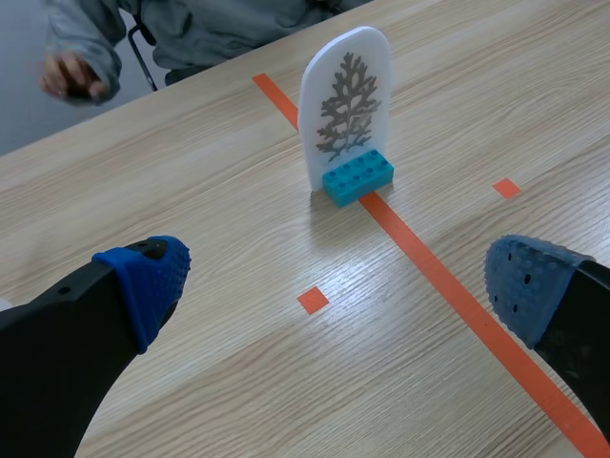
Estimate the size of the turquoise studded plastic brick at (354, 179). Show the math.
True span ≈ 6.7 cm
Edge pixels: (328, 193), (389, 162)
Span in the image = √((389 − 328)² + (193 − 162)²) = 68 px
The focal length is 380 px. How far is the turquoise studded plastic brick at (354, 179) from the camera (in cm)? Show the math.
Depth = focal length × true span ÷ span in the image = 380 × 6.7 ÷ 68 = 37.4 cm
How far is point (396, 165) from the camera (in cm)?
39.3
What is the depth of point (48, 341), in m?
0.066
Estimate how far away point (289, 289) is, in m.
0.329
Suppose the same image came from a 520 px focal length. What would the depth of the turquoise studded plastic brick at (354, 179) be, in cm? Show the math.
Depth = focal length × true span ÷ span in the image = 520 × 6.7 ÷ 68 = 51.2 cm
